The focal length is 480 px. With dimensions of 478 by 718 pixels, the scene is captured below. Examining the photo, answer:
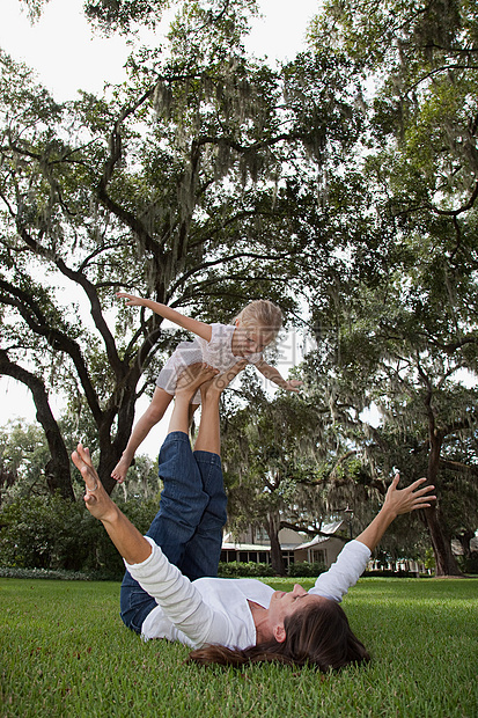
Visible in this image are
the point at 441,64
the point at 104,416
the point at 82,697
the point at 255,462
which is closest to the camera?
the point at 82,697

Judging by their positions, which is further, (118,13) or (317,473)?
(317,473)

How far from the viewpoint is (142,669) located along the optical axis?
4.84 feet

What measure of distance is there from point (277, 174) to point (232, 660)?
29.8 ft

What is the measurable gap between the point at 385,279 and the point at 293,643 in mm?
10651

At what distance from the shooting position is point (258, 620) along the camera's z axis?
1678 millimetres

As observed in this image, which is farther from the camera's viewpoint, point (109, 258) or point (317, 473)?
point (317, 473)

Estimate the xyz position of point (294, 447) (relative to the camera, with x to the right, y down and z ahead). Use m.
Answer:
(1.88, 2.99, 16.12)

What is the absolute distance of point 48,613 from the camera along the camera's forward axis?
2.94 meters

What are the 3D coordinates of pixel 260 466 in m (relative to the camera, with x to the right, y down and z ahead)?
(0.93, 4.55, 20.30)

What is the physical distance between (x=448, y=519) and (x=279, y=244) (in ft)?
49.6

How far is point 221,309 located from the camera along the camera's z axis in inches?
494

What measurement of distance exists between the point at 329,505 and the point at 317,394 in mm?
6240

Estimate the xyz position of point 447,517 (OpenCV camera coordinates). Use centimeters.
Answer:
(864, 655, 1981)

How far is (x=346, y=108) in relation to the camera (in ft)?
30.6

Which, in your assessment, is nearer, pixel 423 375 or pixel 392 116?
pixel 392 116

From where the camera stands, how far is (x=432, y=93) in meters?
10.1

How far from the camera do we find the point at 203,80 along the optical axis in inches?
355

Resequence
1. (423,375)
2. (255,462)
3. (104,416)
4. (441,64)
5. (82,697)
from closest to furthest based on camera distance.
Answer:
(82,697), (441,64), (104,416), (423,375), (255,462)

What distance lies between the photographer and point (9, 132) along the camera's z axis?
10.3m

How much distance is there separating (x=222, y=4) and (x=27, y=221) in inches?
241

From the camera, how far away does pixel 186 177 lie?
966cm

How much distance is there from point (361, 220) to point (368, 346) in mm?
3489
